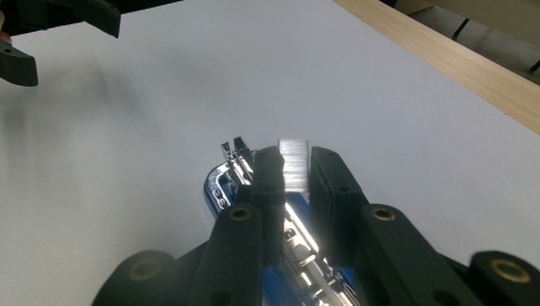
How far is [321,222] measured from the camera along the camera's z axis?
82 millimetres

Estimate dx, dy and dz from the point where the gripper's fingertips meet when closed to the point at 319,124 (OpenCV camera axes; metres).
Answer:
(0.035, -0.032, 0.133)

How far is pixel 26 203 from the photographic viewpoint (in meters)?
0.208

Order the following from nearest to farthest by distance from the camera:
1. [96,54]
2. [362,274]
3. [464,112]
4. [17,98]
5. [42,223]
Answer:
1. [362,274]
2. [42,223]
3. [464,112]
4. [17,98]
5. [96,54]

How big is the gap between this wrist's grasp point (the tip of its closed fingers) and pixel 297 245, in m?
0.054

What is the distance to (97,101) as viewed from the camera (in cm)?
28.1

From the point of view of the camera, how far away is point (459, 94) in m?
0.261

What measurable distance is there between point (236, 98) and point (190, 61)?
9.0cm

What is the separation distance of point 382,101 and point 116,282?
258 mm

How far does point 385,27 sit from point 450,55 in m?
0.093

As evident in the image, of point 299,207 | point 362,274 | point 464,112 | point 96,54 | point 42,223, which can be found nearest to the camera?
point 362,274

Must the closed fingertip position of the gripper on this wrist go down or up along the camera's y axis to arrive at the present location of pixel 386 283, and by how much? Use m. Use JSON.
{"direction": "down", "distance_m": 0.018}

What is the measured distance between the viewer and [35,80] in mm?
174

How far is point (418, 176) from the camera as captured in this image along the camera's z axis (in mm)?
206

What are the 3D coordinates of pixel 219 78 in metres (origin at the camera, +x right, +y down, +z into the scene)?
(-0.053, -0.079, 0.295)

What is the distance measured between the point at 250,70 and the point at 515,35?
48.12 inches

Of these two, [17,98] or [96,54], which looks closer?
[17,98]

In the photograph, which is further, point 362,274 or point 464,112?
point 464,112

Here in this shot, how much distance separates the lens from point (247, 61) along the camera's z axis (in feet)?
1.023

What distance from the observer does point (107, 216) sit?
19.8cm

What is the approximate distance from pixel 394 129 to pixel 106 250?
0.237m

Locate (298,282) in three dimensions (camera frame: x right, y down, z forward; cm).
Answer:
(1.4, 6.4, 13.6)

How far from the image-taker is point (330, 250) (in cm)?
7.8

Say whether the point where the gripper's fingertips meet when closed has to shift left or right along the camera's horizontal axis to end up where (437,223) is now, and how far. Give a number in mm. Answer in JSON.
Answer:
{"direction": "right", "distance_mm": 102}

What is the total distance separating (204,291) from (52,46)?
44.5 cm

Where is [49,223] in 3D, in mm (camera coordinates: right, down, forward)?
(-157, 51, 196)

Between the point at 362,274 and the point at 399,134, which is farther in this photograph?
the point at 399,134
